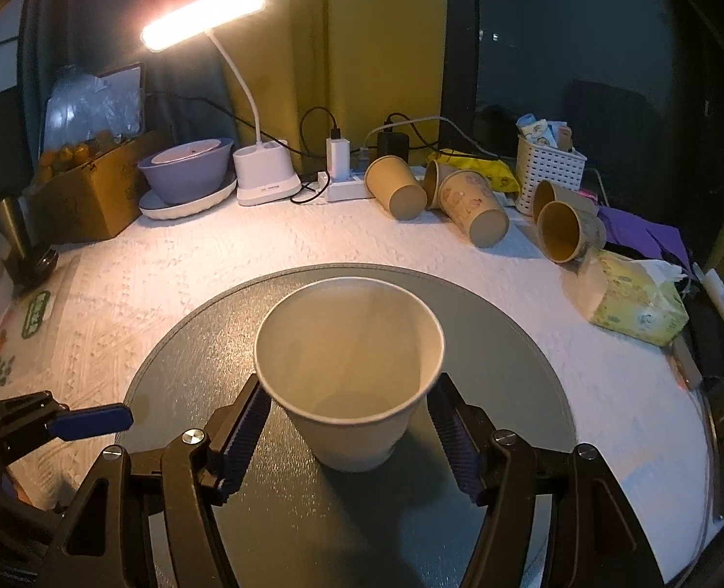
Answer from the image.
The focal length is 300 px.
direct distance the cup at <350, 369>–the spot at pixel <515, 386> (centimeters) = 11.9
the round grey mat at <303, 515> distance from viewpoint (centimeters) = 11.8
